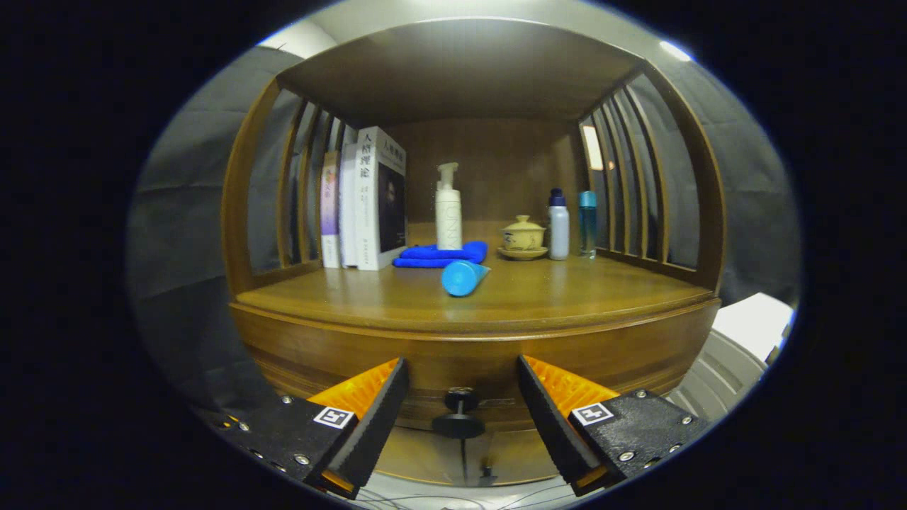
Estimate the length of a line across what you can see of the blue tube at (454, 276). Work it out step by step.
Physical size ≈ 3.4 cm
Edges: (442, 272), (478, 284)
Size in pixels = √((478 − 442)² + (284 − 272)²) = 38 px
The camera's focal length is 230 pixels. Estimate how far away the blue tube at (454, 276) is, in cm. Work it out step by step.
Depth = focal length × physical size ÷ size in pixels = 230 × 3.4 ÷ 38 = 20.6 cm
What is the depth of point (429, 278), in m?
0.28
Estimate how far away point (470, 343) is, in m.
0.14
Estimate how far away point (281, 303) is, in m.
0.17
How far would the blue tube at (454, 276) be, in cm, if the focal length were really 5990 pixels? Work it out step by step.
Depth = focal length × physical size ÷ size in pixels = 5990 × 3.4 ÷ 38 = 535.9 cm
